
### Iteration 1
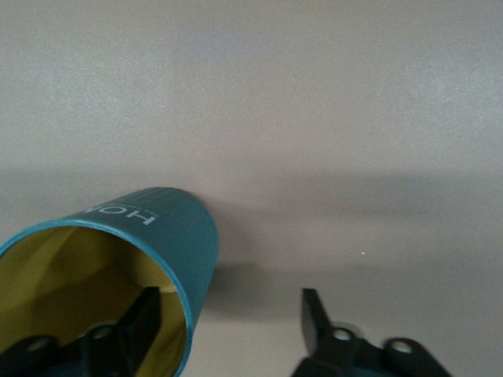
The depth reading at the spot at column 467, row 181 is 19.7 centimetres.

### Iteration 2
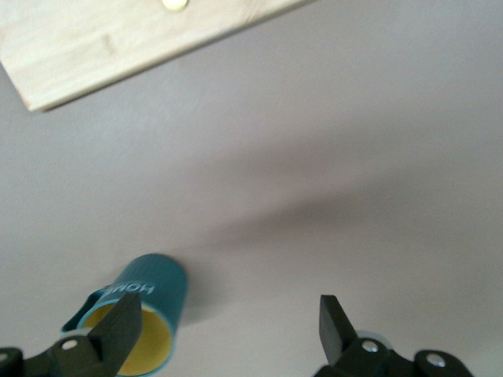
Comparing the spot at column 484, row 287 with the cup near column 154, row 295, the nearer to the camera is the cup near column 154, row 295.
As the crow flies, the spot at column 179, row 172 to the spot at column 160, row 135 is 4.3 centimetres.
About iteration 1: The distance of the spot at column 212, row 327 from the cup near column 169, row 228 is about 11.9 centimetres.

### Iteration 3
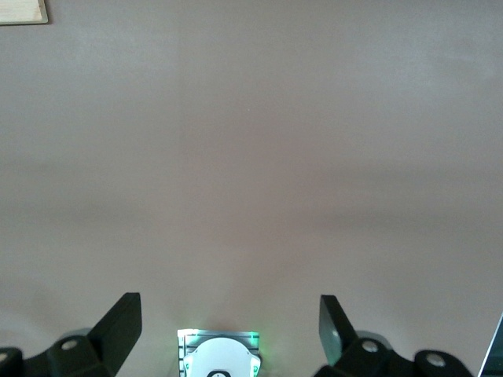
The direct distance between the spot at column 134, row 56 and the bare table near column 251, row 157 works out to 28.0 centimetres.
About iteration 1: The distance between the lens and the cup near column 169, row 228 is 13.2 centimetres.
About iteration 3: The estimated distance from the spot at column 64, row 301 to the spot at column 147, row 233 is 27.8 centimetres.
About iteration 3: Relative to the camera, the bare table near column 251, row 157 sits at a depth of 60.2 centimetres.
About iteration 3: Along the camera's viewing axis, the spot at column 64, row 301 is 70.4 centimetres out.
